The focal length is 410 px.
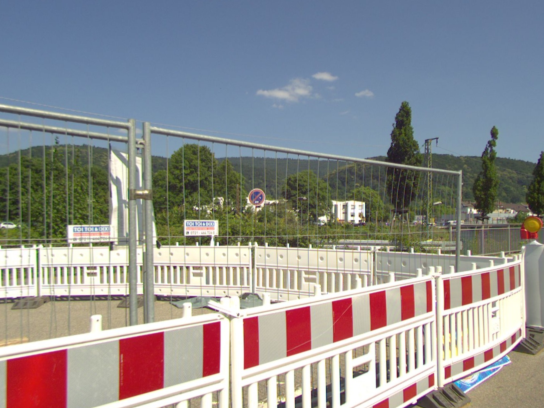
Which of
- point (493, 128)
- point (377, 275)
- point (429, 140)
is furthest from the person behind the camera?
point (429, 140)

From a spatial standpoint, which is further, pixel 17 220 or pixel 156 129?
pixel 17 220

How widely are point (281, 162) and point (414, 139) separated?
14913 millimetres

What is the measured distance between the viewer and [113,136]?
7.68 feet

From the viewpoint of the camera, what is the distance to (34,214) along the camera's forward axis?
1415 cm

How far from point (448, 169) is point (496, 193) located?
18.9 meters

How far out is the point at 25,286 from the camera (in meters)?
7.86

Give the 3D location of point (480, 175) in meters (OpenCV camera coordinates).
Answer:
(10.84, -1.41, 21.18)

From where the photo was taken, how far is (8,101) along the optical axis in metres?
1.82

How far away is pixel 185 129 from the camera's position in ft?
7.97

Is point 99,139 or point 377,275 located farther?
point 377,275

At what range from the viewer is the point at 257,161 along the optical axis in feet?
8.91

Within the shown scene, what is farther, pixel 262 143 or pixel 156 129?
pixel 262 143

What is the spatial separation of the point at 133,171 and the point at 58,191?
1338 centimetres

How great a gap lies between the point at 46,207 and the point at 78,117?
520 inches

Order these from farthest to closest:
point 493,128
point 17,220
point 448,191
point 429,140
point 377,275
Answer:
point 429,140 > point 493,128 > point 17,220 > point 377,275 > point 448,191

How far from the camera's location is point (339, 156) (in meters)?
3.21

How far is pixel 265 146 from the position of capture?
106 inches

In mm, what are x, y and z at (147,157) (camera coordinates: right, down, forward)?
(-776, -276, 2523)

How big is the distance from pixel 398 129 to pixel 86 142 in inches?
617

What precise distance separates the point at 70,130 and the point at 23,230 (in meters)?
13.1

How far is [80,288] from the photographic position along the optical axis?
788 centimetres

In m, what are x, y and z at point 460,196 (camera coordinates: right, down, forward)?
(1.95, -0.07, 4.21)
